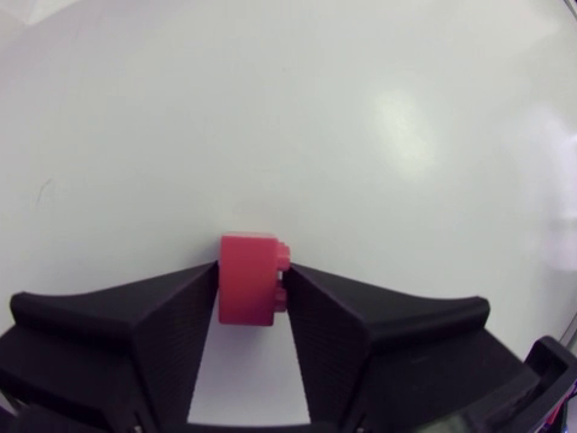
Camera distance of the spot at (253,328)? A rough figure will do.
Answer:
0.12 m.
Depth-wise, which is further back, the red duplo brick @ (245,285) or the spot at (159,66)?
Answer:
The spot at (159,66).
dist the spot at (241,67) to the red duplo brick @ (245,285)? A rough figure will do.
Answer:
0.10 m.
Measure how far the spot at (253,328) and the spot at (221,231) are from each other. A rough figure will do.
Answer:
0.05 m.
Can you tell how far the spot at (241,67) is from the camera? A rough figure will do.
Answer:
0.12 m.
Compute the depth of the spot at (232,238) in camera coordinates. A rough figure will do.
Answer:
0.09 m.
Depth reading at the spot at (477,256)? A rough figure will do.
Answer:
0.14 m.
